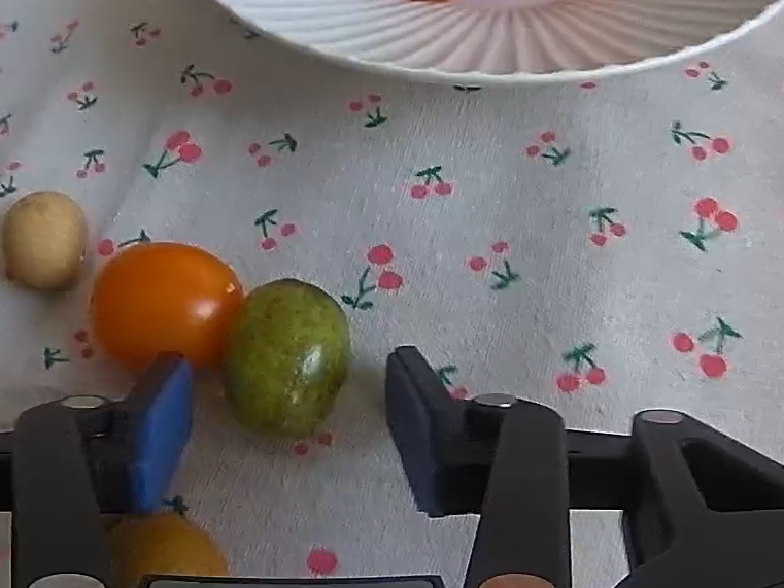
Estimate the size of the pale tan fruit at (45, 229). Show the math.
Physical size ≈ 2.8 cm
Endpoints: (45, 191), (45, 292)
Size in the image = 292 - 191 = 101 px
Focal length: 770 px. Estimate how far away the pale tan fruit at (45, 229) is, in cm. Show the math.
Depth = focal length · physical size / size in the image = 770 · 2.8 / 101 = 21.3 cm
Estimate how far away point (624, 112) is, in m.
0.208
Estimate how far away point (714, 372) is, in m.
0.152
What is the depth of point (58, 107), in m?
0.260
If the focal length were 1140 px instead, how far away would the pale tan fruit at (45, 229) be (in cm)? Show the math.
Depth = focal length · physical size / size in the image = 1140 · 2.8 / 101 = 31.6 cm
